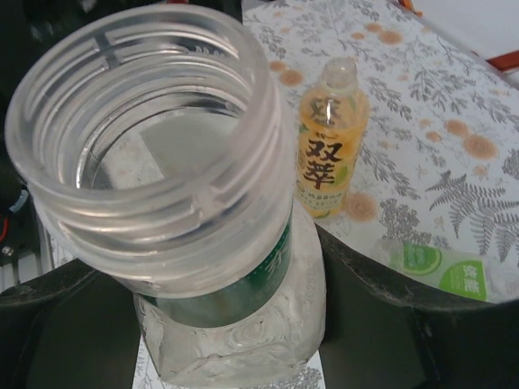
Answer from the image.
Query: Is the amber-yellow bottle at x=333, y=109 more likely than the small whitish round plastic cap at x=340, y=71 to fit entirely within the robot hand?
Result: no
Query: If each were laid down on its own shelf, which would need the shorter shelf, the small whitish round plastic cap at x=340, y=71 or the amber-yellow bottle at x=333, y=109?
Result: the small whitish round plastic cap
